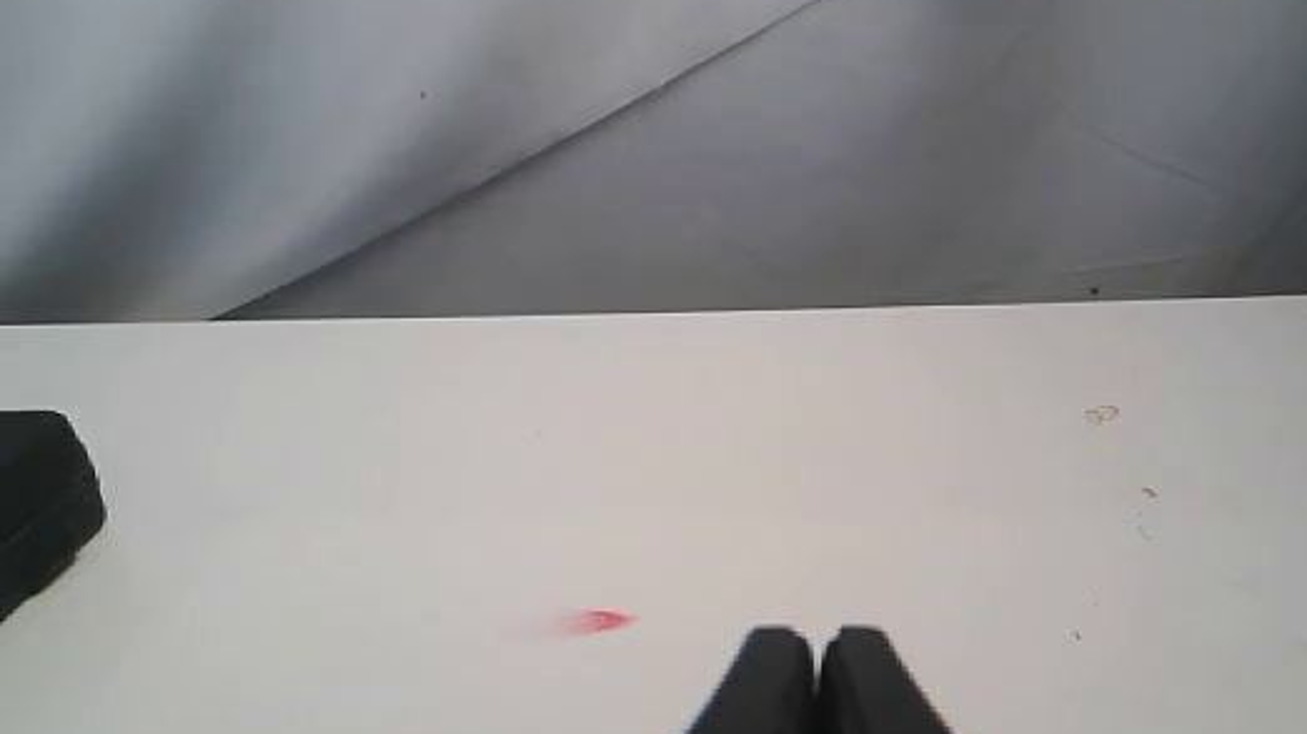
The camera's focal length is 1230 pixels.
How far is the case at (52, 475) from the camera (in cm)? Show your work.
True size ≈ 6.9 cm
Edge pixels: (52, 412), (52, 582)
Apparent size = 582 − 412 = 170 px
Distance = focal length × true size ÷ apparent size = 1230 × 6.9 ÷ 170 = 49.9 cm
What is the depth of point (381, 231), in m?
1.02
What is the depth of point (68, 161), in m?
0.99
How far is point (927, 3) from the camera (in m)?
0.91
